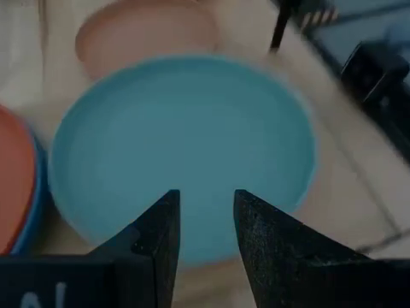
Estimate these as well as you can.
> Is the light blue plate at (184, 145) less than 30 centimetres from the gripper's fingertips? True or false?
True
